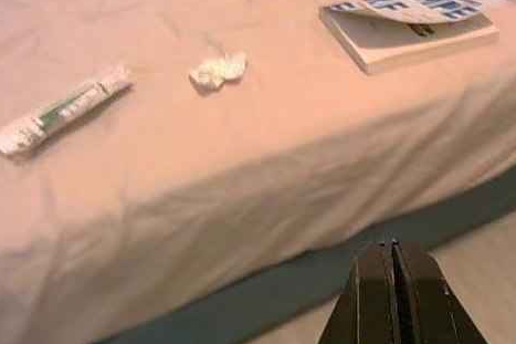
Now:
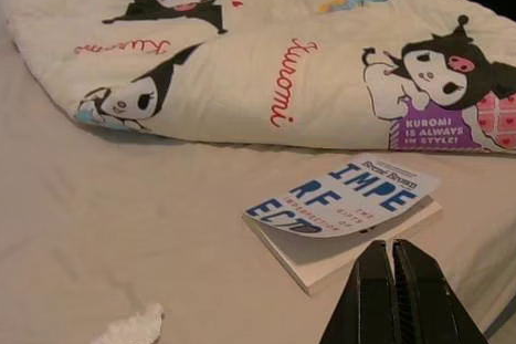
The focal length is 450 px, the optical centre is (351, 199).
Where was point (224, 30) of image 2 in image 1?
out of view
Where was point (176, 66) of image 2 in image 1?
out of view
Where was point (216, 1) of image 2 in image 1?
out of view
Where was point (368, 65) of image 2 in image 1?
out of view
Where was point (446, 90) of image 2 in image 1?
out of view
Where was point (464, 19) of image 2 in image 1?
out of view
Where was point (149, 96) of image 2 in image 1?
out of view
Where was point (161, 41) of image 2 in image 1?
out of view
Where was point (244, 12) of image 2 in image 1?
out of view
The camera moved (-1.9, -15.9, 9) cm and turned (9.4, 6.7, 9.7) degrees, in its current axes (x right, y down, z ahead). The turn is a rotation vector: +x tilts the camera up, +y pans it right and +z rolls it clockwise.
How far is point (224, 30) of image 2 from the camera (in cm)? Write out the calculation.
In image 1: out of view, so can't triangulate
Depth ~ 81.0 cm
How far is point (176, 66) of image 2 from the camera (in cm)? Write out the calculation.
In image 1: out of view, so can't triangulate
Depth ~ 61.1 cm
